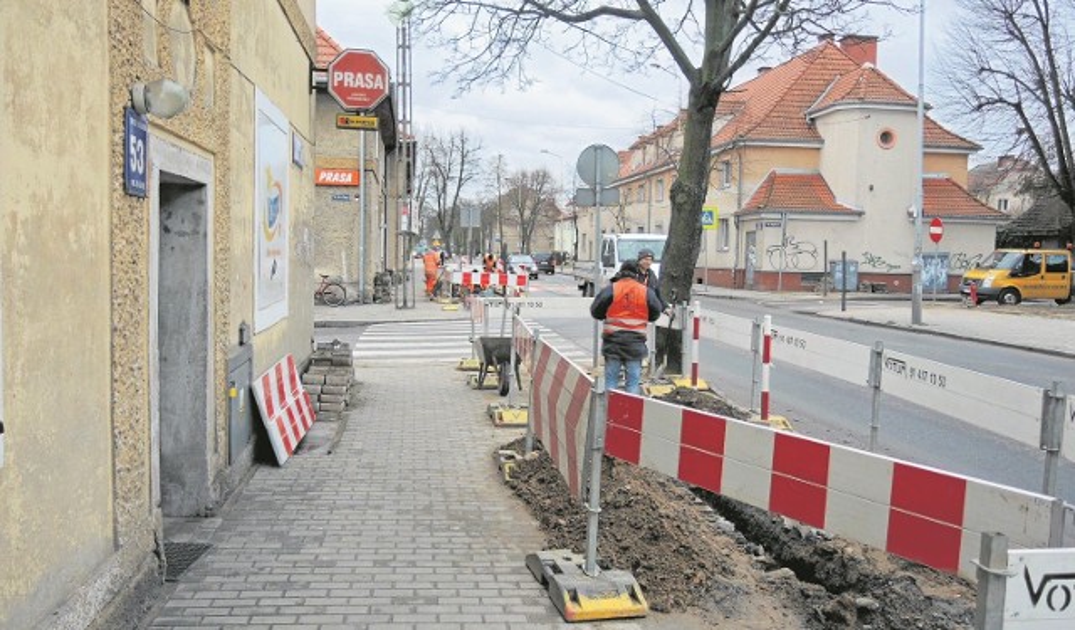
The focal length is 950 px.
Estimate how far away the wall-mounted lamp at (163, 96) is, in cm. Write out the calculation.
Edge pixels: (130, 98), (190, 98)
Physical size ≈ 28.6 cm
Size in the image = 190 − 130 = 60 px
Distance from the camera = focal length × physical size ÷ size in the image = 950 × 28.6 ÷ 60 = 452.8 cm
